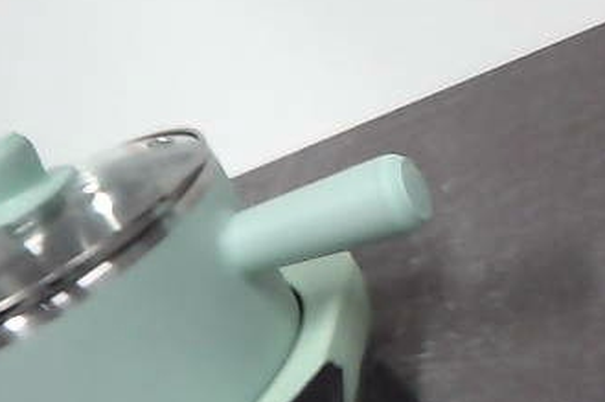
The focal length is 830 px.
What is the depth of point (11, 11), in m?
0.787
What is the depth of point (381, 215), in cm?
30.7
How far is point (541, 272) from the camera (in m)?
0.424
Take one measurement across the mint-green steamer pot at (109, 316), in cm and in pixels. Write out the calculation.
Physical span ~ 14.9 cm
Opposite edges: (6, 138), (266, 383)
Span in pixels = sqrt((266 - 6)**2 + (383 - 138)**2) = 357 px
